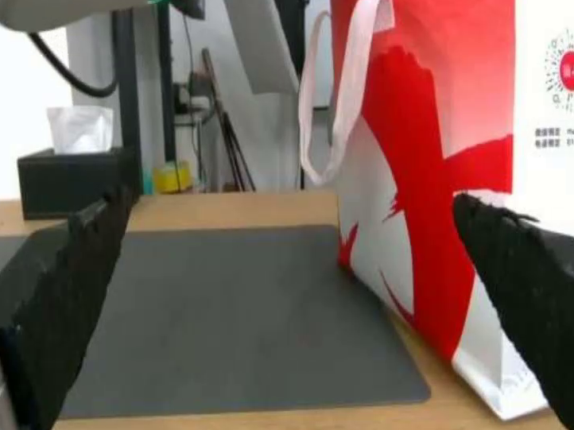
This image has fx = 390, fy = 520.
(1) Give the pixel coordinates of a dark mat.
Solution: (219, 304)
(2) At what distance from the camera does the bag at (425, 154) appear?
Solution: Approximately 307 mm.
